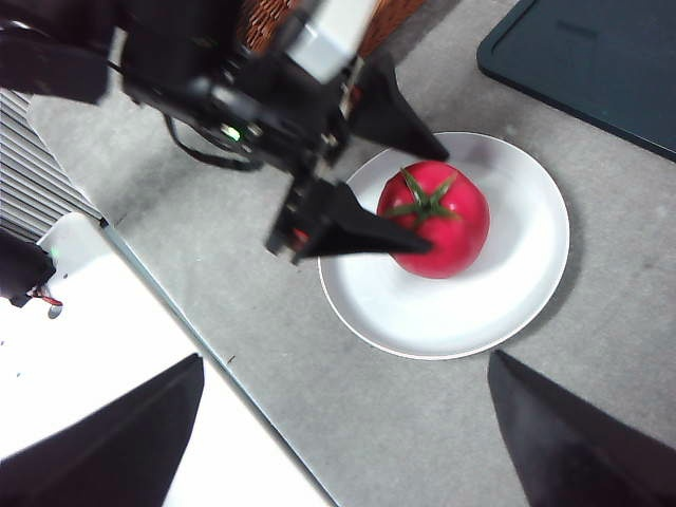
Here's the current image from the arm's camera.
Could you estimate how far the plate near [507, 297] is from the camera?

33.4 cm

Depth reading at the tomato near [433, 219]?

29.7 cm

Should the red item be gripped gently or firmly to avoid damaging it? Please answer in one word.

Gently

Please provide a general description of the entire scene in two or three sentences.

A black robotic gripper is positioned around a red tomato with a green stem, which rests on a white plate on a grey surface. Part of a dark tray is visible at the upper right, and a brown woven item appears near the top. A white surface occupies the lower left, and dark gripper fingers extend into view along the bottom edge.

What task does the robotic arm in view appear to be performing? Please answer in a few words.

Grasping or releasing a tomato

